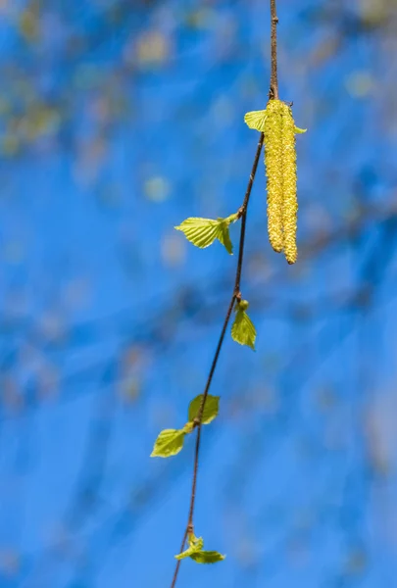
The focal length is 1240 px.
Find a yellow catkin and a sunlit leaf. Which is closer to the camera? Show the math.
Yellow catkin: at (289, 185), depth ≈ 35.7 cm
Sunlit leaf: at (208, 231), depth ≈ 40.0 cm
Comparison: 35.7 < 40.0
Answer: yellow catkin
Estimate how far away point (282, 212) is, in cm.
35.3
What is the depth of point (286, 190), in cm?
35.7
